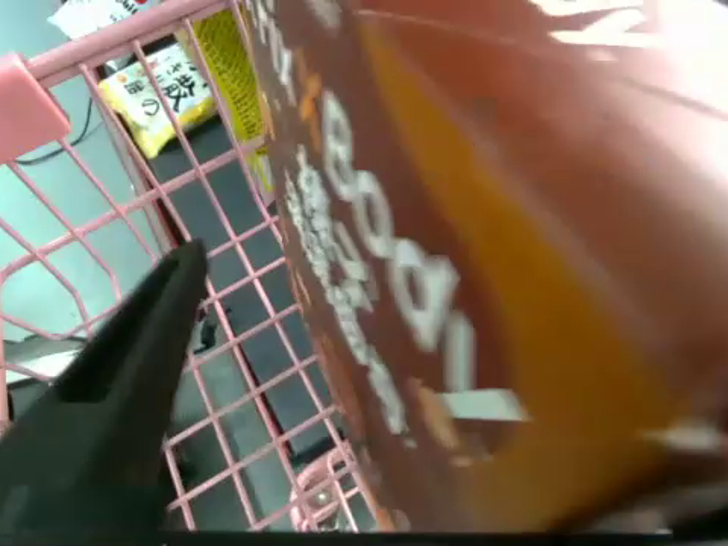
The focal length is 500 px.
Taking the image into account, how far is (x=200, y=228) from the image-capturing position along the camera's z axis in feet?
1.310

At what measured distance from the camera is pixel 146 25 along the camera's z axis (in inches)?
7.01

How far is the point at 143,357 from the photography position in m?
0.085

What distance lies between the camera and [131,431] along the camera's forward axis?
7.8 centimetres

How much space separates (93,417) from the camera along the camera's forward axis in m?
0.072

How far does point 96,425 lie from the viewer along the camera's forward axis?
71 mm

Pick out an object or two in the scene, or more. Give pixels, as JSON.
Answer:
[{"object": "box", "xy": [504, 273]}]
